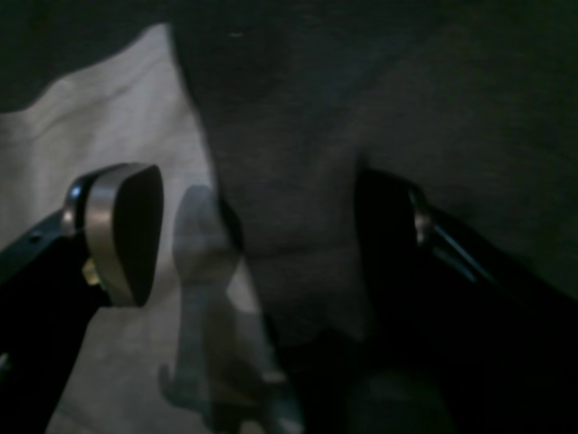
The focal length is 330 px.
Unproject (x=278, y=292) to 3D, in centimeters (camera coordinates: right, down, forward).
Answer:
(-0.5, 3.1, 13.6)

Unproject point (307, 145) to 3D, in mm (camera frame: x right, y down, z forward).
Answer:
(7, -29, 137)

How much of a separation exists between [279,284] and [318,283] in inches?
0.62

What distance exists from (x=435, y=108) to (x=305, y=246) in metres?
0.071

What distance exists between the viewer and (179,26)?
14.5cm

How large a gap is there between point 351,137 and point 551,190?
70 millimetres

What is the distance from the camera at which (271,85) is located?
0.454ft

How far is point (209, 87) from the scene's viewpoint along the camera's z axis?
14.2cm

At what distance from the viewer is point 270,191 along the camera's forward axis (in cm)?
13.9

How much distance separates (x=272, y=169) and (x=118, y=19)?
113mm

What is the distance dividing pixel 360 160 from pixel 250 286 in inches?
2.66

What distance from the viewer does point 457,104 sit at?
127 millimetres

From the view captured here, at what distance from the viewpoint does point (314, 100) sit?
136mm

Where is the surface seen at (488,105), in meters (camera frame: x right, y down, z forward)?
(0.070, -0.040, 0.125)

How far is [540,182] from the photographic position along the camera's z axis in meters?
0.122

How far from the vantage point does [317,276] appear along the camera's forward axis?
0.135 metres

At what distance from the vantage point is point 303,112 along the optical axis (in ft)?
0.449

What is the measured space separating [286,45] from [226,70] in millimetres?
27
